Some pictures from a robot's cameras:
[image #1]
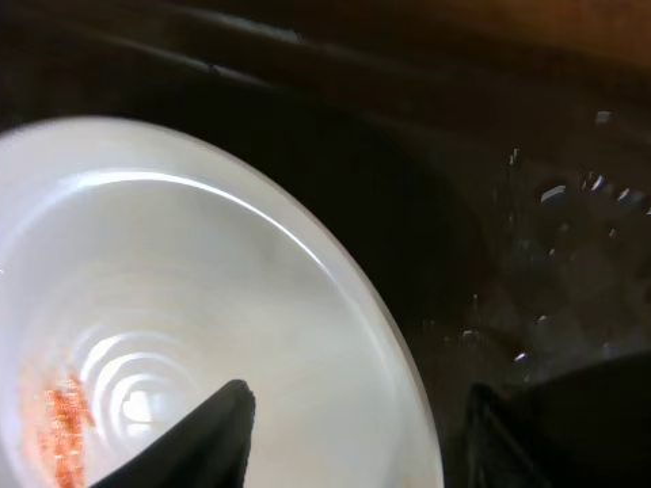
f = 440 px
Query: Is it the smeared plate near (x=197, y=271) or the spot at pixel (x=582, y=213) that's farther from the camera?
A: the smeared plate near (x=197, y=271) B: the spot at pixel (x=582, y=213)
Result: A
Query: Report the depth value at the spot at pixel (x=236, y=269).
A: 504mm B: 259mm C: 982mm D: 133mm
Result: D
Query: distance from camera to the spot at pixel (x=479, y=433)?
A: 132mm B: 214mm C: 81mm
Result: C
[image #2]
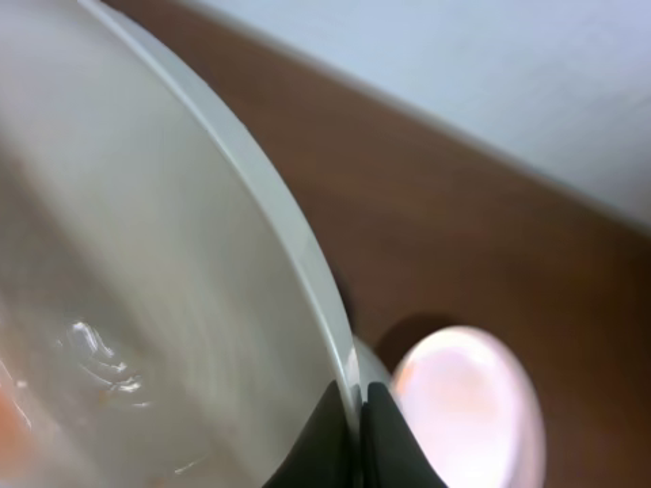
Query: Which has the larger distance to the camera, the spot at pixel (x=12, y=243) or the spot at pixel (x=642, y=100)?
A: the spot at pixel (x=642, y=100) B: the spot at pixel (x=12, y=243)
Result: A
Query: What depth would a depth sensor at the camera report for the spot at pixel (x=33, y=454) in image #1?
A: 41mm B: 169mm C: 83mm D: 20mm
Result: B
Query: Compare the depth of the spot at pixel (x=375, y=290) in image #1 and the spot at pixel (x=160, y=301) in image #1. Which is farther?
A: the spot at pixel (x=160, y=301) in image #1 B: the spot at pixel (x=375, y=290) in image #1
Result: A
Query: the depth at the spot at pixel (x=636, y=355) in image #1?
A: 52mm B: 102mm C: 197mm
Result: B
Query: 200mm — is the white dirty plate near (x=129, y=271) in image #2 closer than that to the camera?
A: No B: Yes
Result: B
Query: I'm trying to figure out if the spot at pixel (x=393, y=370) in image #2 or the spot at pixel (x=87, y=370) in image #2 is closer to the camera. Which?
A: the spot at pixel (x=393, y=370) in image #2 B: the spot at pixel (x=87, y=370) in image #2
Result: B
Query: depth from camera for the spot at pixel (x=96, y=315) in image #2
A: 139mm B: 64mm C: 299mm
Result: A
